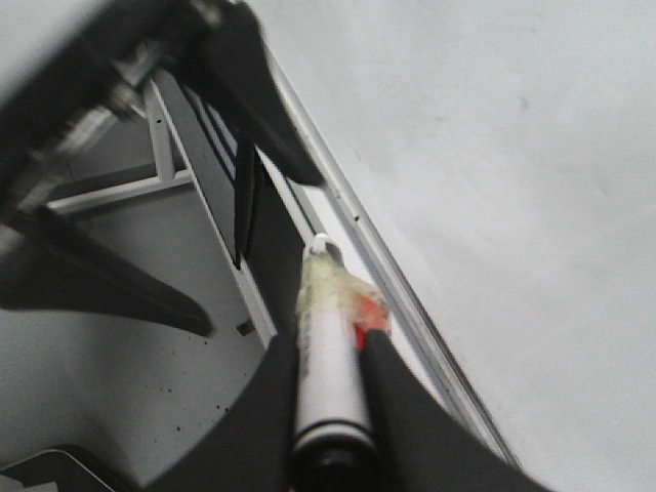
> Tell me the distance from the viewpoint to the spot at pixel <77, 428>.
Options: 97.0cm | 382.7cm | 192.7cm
97.0cm
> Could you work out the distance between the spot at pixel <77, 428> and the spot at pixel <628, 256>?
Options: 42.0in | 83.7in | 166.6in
42.0in
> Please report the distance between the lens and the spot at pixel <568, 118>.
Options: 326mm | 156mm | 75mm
156mm
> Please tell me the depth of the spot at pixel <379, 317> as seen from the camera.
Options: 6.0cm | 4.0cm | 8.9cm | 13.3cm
13.3cm
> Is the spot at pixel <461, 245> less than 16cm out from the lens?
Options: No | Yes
No
